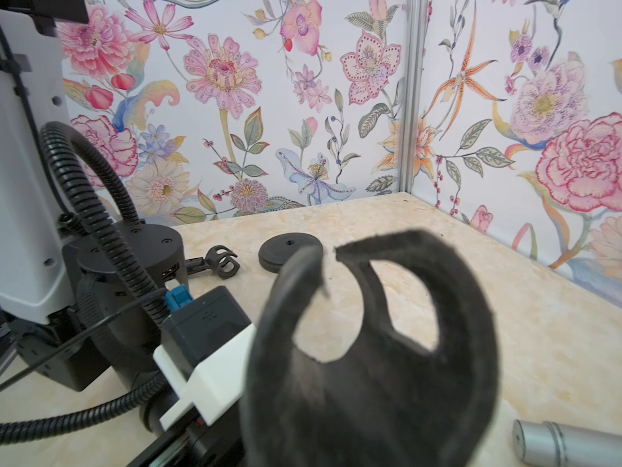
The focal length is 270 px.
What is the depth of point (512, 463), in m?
0.212
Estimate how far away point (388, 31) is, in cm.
66.2
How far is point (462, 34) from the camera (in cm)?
56.6
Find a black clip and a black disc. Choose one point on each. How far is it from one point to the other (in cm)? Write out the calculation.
Black clip: at (217, 260), depth: about 42.6 cm
Black disc: at (276, 250), depth: about 46.5 cm
Offset in the image plane: about 8.4 cm
Depth offset = 46.5 - 42.6 = 3.9 cm
Distance = sqrt(offset in the image plane^2 + depth offset^2) = sqrt(8.4^2 + 3.9^2) = 9.3 cm
